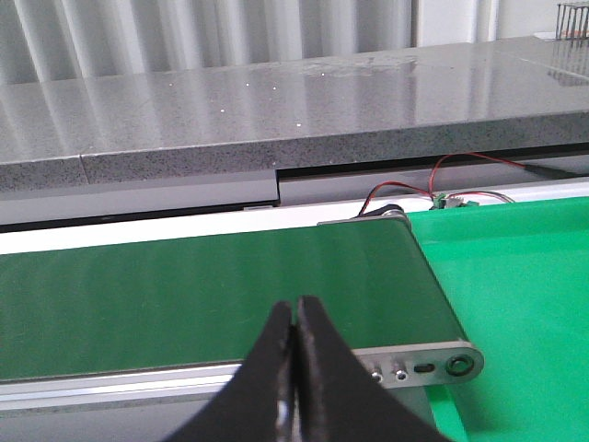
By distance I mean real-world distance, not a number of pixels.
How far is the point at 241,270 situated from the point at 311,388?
25.9 cm

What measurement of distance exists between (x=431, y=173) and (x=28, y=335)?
1.419ft

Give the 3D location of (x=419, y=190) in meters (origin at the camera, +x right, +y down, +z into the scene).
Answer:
(0.148, -0.026, 0.550)

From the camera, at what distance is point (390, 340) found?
9.99 inches

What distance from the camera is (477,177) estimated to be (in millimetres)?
546

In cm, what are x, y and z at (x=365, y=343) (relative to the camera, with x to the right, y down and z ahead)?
(3.8, 7.4, 25.5)

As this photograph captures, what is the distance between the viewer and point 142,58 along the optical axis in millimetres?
938

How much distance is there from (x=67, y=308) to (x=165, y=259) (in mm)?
74

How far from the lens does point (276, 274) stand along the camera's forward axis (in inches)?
12.68

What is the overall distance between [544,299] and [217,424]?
35.9 cm

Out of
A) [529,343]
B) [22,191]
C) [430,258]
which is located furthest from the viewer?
[22,191]

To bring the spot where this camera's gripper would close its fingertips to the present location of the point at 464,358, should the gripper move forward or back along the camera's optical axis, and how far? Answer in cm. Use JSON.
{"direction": "forward", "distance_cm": 12.5}

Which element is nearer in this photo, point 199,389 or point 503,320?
point 199,389

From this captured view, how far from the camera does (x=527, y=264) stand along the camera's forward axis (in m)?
0.397

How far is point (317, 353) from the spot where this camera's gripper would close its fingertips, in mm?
32

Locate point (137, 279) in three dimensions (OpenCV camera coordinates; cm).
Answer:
(-11.9, 5.0, 33.6)

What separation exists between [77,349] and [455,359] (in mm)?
223

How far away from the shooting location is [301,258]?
0.337m

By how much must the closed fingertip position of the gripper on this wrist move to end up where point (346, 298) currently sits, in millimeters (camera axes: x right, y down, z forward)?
(31, 25, 174)

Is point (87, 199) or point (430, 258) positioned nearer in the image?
point (430, 258)

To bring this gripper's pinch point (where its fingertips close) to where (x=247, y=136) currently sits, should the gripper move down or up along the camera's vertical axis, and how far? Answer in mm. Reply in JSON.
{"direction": "up", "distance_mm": 119}

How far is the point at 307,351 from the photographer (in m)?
0.087

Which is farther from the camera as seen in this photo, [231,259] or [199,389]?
[231,259]

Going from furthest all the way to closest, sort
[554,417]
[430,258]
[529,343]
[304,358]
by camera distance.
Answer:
1. [430,258]
2. [529,343]
3. [554,417]
4. [304,358]

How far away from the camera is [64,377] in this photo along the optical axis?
0.862 feet

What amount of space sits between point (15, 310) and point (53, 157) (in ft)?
0.805

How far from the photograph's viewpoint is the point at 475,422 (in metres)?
0.271
